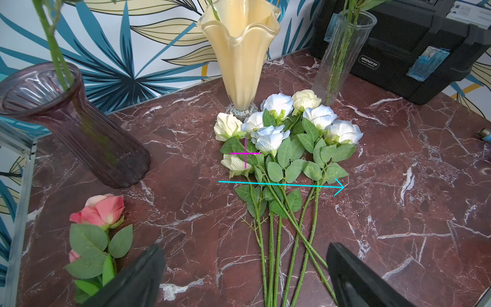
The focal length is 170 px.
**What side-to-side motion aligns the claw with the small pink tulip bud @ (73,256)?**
From here, 28.1 centimetres to the left.

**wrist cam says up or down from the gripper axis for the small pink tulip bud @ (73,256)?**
I'd say down.

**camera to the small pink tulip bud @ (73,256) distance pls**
The small pink tulip bud @ (73,256) sits about 28.1 centimetres away.

